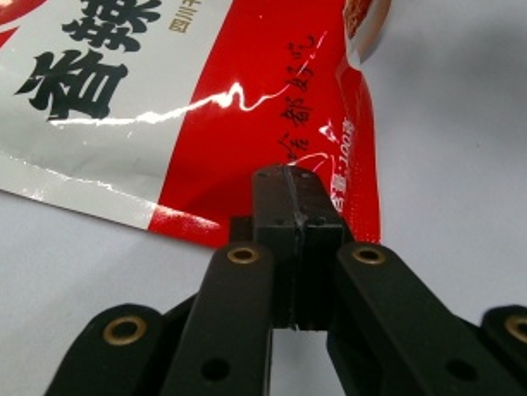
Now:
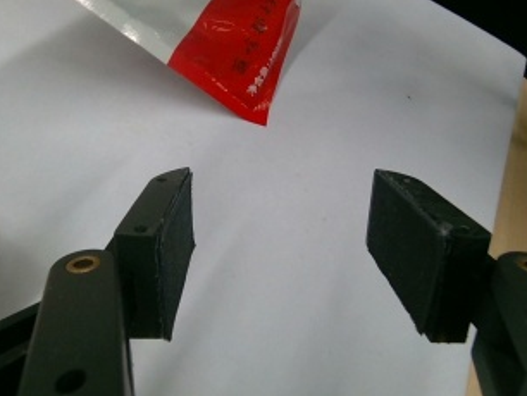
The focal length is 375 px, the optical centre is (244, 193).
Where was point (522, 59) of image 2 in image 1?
out of view
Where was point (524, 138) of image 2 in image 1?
out of view
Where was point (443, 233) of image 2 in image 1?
on the gripper
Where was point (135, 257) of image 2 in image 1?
on the gripper
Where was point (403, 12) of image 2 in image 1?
out of view
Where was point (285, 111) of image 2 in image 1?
hidden
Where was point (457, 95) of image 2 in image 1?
out of view
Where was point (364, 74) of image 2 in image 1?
out of view
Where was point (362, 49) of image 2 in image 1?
out of view
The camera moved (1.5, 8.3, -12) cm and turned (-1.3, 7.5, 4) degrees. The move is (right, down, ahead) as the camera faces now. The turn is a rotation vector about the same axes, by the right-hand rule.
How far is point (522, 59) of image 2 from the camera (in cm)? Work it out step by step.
In image 1: out of view, so can't triangulate
Estimated depth ≈ 34.1 cm
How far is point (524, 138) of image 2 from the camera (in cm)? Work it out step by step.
In image 1: out of view, so can't triangulate
Estimated depth ≈ 28.4 cm
